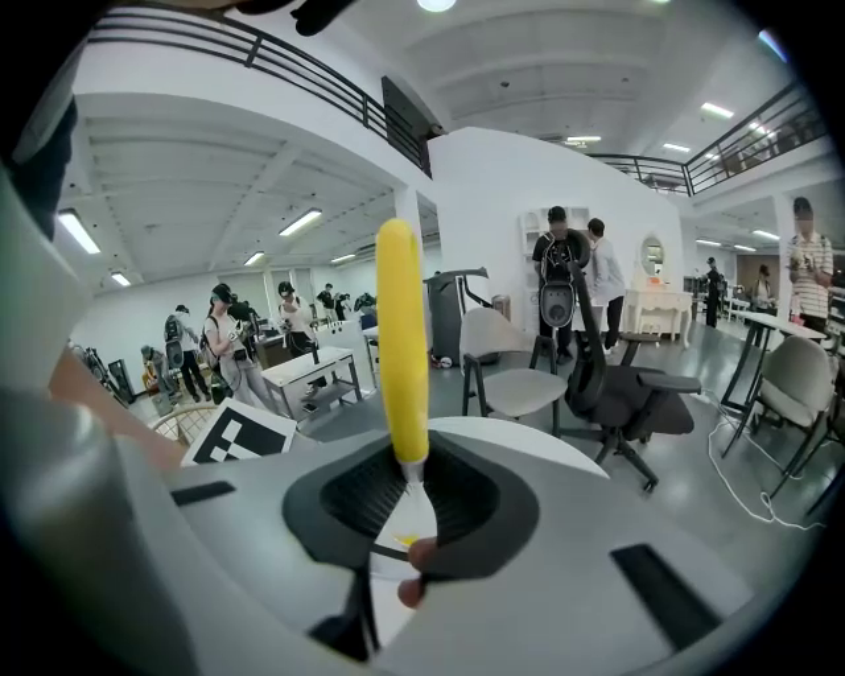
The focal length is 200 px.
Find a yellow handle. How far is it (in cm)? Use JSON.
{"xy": [403, 359], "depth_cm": 7.6}
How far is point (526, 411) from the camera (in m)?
0.712
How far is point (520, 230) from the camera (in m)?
2.426
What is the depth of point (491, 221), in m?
2.593
